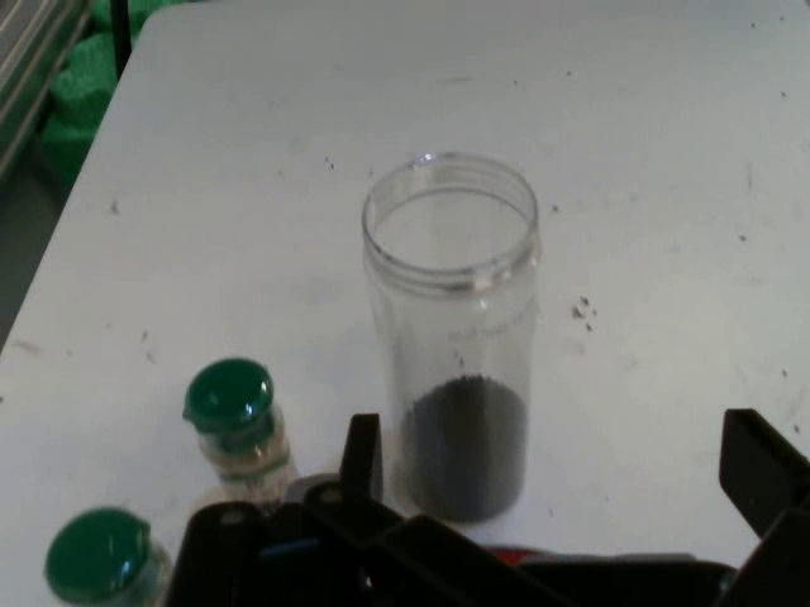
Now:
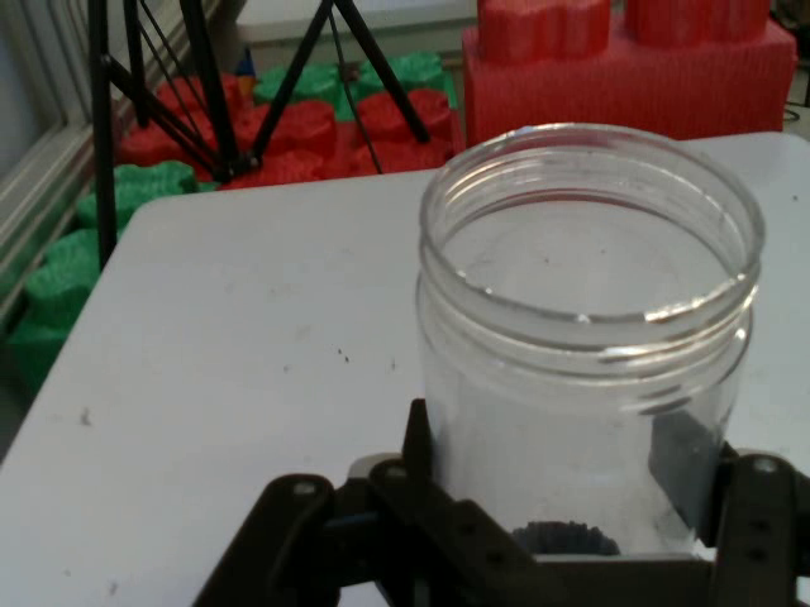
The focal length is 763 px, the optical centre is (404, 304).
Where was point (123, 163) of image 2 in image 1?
out of view
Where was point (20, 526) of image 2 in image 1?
[69, 289]
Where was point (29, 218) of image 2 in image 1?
[49, 21]
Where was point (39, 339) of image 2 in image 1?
[66, 137]
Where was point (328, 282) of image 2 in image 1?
[320, 96]
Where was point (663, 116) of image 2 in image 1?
out of view
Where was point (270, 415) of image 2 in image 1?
[266, 211]
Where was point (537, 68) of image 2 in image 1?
out of view
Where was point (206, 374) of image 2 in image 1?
[213, 175]
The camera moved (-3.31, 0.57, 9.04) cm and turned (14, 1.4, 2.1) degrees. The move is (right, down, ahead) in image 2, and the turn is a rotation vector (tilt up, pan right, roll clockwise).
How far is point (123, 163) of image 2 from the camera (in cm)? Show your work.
Match in image 1: out of view, so can't triangulate
Depth by eye ≈ 95.3 cm
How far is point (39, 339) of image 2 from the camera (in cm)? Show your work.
Match in image 1: (66, 137)
Lens distortion: small
Without the rotation = (66, 137) rotated by (-14, -1.4, -2.1) degrees = (48, 338)
Parallax in x = 48 - 39 = 9 px, too small to triangulate
Depth by eye ≈ 72.0 cm
